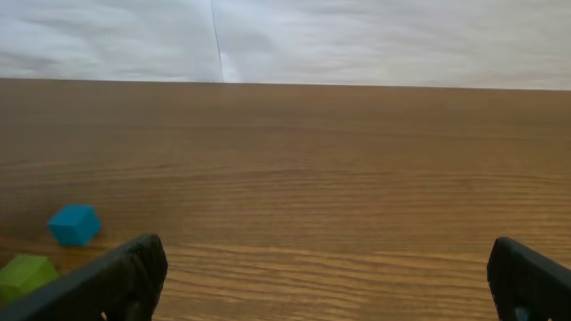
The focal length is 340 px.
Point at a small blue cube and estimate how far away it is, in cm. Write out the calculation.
Location: (75, 224)
Edges: (61, 210), (90, 238)
Span in pixels = √((90 − 61)² + (238 − 210)²) = 40 px
Real span ≈ 3.8 cm
Distance = focal length × real span / span in pixels = 340 × 3.8 / 40 = 32.3 cm
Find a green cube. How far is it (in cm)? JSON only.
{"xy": [29, 271], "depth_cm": 26.0}
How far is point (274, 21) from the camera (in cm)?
57.5
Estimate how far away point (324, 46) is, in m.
0.594
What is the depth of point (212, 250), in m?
0.314
